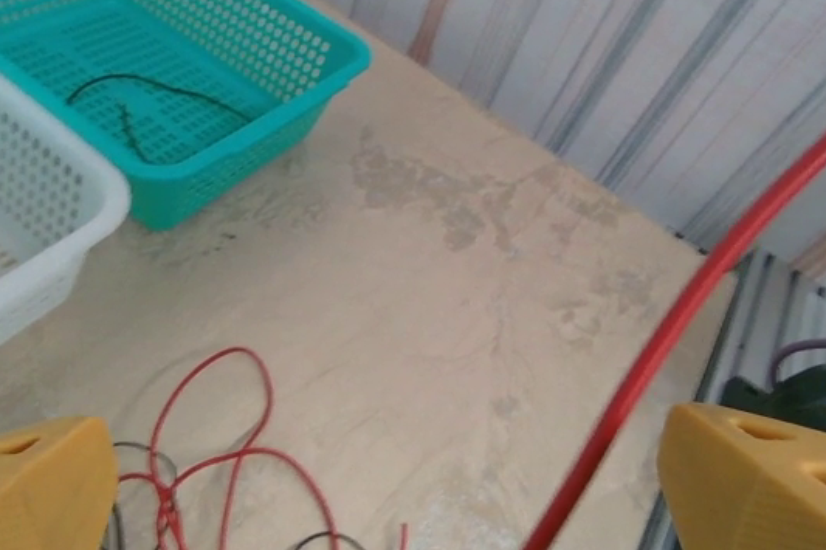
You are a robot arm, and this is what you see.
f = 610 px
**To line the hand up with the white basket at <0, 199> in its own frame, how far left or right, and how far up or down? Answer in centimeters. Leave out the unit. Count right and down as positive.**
-27.2, 10.7

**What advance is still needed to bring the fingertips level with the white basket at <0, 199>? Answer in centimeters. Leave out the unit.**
31.9

